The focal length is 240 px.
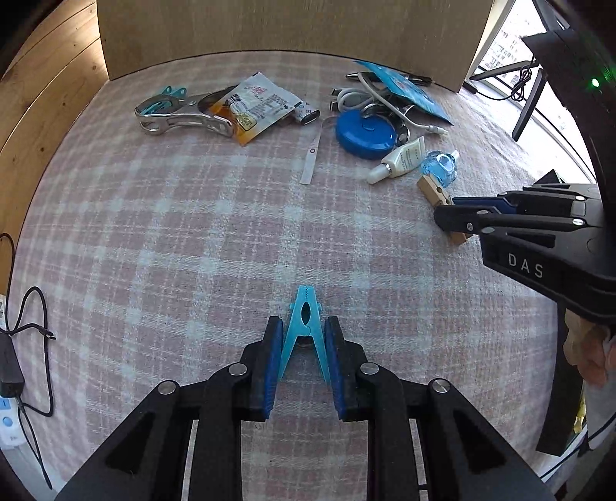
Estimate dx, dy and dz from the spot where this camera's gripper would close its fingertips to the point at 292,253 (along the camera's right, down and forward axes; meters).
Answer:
(-0.007, -0.039, 0.009)

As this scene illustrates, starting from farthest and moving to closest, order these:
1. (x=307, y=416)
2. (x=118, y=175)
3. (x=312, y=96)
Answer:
(x=312, y=96)
(x=118, y=175)
(x=307, y=416)

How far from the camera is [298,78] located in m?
0.19

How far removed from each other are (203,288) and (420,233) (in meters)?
0.15

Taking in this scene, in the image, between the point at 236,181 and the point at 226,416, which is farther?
the point at 236,181

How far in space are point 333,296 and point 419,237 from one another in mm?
74

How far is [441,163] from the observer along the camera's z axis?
0.502 feet

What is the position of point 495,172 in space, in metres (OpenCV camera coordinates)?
(0.211, -0.098, 0.183)

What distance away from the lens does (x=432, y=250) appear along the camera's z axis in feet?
0.49

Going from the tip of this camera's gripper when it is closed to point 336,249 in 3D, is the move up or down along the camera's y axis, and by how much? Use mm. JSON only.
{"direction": "up", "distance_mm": 42}

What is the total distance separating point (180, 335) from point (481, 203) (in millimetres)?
208

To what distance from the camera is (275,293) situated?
13.2 centimetres

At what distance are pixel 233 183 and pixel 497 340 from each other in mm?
233

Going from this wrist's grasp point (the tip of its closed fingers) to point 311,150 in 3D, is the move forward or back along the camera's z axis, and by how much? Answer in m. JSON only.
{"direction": "forward", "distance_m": 0.028}

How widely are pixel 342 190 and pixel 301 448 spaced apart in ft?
0.55

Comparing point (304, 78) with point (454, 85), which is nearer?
point (304, 78)

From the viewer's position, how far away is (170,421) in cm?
4.8

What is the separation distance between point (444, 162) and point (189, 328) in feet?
0.71

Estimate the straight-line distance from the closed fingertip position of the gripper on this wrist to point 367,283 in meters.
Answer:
0.04

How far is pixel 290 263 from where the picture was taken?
0.14 metres

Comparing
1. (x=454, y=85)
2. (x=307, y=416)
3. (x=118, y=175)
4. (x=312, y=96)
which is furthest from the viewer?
(x=454, y=85)

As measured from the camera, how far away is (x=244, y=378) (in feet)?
0.23

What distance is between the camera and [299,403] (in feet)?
0.38

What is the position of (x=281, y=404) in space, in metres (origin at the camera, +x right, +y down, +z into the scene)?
(-0.013, 0.080, 0.115)

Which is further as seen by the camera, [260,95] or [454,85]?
[454,85]

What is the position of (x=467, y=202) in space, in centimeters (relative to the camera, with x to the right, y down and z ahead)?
(11.4, -4.1, 13.3)

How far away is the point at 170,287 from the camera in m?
0.13
